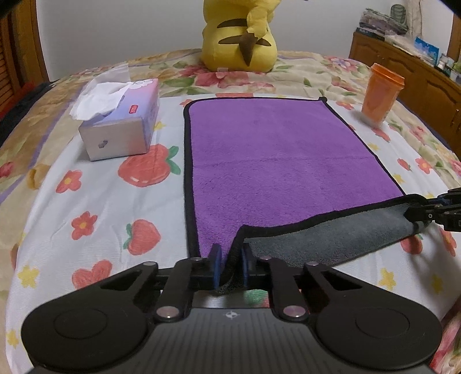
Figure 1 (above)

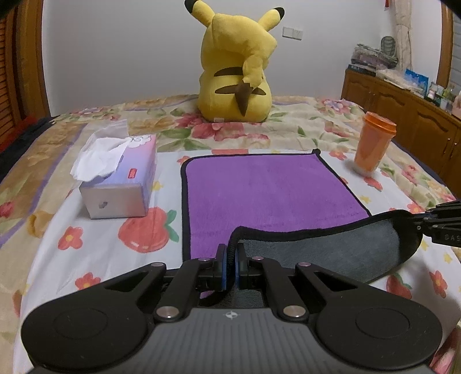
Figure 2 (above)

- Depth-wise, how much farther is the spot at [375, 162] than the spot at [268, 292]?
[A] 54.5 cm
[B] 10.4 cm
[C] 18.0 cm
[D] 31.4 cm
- [D] 31.4 cm
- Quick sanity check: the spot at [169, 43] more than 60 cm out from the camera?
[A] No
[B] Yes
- [B] Yes
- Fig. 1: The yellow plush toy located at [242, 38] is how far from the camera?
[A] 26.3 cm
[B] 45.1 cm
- [B] 45.1 cm
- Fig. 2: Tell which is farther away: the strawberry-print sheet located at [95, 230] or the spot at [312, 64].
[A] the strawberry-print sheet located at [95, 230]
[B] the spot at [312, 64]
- [B] the spot at [312, 64]
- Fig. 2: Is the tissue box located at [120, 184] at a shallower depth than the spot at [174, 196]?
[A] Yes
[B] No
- [A] Yes
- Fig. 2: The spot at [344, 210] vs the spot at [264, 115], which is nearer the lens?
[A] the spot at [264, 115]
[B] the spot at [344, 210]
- [B] the spot at [344, 210]
